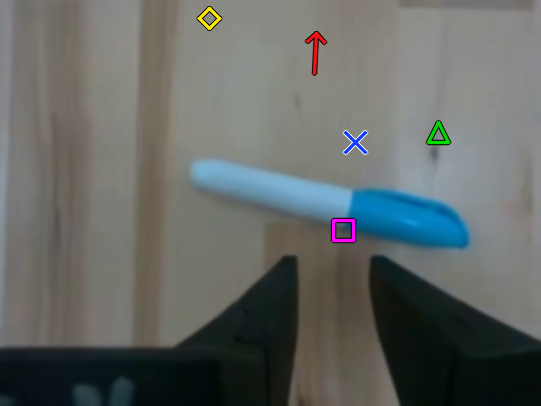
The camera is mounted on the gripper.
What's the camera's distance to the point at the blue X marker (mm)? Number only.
120
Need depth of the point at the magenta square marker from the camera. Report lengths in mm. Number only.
119
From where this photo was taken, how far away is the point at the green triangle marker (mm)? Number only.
118
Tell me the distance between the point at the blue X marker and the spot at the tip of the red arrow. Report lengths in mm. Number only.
39
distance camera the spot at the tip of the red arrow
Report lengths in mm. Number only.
121
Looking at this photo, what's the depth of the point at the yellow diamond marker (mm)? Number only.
124
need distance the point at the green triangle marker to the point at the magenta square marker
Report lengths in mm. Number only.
46
